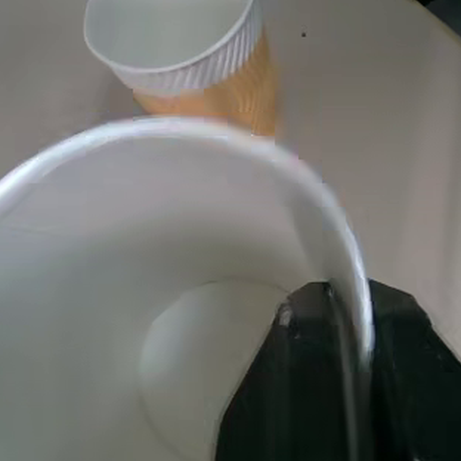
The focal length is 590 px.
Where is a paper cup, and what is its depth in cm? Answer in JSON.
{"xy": [175, 14], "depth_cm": 24.3}
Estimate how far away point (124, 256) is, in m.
0.124
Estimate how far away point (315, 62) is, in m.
0.299
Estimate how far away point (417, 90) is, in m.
0.280
